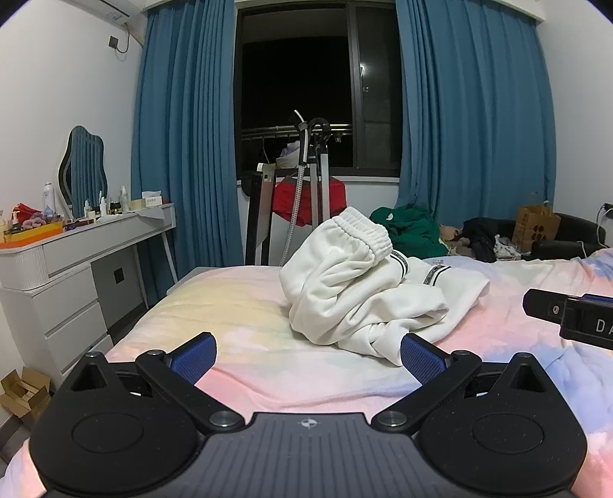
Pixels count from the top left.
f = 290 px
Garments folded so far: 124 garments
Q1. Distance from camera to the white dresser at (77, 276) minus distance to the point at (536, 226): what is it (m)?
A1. -0.57 metres.

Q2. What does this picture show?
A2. A black gripper reaches over a pastel bed with a crumpled white garment on it, in a bedroom with blue curtains.

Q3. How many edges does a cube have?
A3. 12 edges

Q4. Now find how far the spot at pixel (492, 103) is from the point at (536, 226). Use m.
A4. 0.93 metres.

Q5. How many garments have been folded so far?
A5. 124 garments have been folded so far.

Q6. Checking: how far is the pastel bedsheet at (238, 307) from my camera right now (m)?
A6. 0.51 metres.

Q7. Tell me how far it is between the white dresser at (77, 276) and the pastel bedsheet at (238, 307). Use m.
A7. 0.95 metres.

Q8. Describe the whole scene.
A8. A bed with a pastel cover fills the middle of the room, with a white garment bunched up on it and a black gripper with blue pads in front. A white dresser with a mirror and assorted bottles stands on the left. Behind the bed, blue curtains hang on both sides of a dark window, and clothes and a brown box are piled toward the right.

